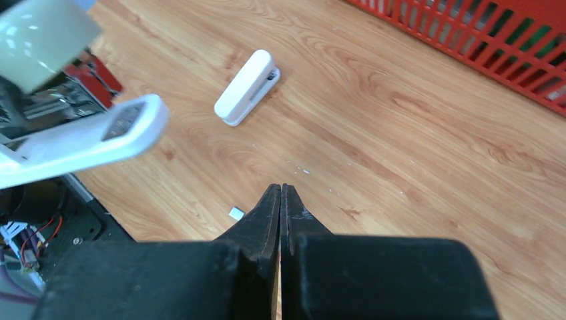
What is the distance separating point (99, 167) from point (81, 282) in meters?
0.47

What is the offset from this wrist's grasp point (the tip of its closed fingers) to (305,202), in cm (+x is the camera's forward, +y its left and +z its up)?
(20.5, -3.7, -3.6)

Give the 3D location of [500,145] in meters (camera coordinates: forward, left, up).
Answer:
(0.331, -0.257, 0.015)

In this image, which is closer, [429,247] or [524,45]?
[429,247]

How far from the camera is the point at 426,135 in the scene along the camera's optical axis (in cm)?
35.0

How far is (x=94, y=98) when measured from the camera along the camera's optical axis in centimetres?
10.3

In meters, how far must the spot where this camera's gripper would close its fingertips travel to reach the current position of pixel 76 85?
0.09

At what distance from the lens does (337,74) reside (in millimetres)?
397

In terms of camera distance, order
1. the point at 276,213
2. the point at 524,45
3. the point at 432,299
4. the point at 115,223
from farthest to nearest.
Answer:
the point at 115,223, the point at 524,45, the point at 276,213, the point at 432,299

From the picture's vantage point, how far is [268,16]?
1.471 feet

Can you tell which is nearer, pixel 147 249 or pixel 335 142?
pixel 147 249

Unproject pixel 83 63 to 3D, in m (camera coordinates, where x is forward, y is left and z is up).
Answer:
(0.098, 0.068, 0.033)

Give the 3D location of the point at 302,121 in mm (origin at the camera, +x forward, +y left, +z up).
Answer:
(387, -30, 50)

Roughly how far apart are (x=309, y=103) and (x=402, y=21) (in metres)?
0.16

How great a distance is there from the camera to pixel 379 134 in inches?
14.24

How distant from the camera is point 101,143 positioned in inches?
4.00

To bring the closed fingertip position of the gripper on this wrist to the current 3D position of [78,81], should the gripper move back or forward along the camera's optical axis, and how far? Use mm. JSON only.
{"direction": "back", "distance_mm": 54}

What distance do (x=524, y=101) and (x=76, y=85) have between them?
439 mm

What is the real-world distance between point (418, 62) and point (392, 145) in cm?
12.3

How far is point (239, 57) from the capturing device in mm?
436

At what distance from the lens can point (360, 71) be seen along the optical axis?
39.2cm

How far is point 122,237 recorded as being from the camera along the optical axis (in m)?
0.39

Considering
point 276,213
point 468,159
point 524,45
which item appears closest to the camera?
point 276,213

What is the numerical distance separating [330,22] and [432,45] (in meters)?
0.15

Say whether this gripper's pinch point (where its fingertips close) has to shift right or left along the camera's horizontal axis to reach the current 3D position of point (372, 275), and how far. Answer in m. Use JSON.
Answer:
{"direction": "right", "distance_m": 0.016}

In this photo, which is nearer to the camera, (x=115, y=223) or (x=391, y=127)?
(x=391, y=127)

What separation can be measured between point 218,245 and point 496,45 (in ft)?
1.24
